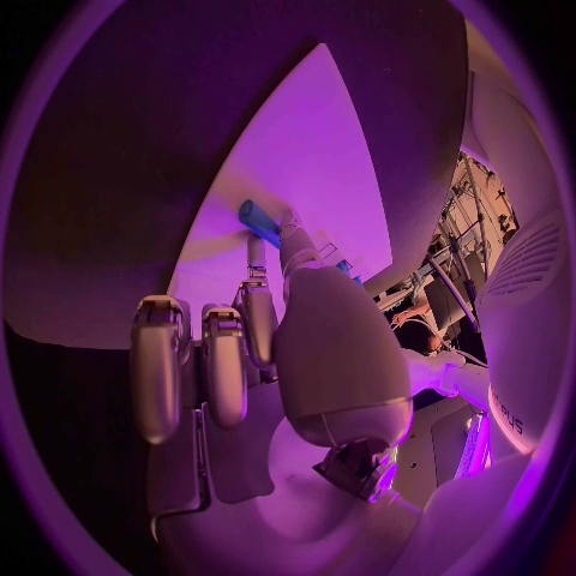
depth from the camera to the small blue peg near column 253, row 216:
10.7 centimetres
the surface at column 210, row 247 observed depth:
12.8 centimetres
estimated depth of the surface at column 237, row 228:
12.2 centimetres
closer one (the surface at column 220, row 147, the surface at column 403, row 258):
the surface at column 220, row 147
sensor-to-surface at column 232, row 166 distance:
8.3 centimetres
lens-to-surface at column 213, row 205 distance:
9.8 centimetres
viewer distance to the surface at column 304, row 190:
11.4 centimetres
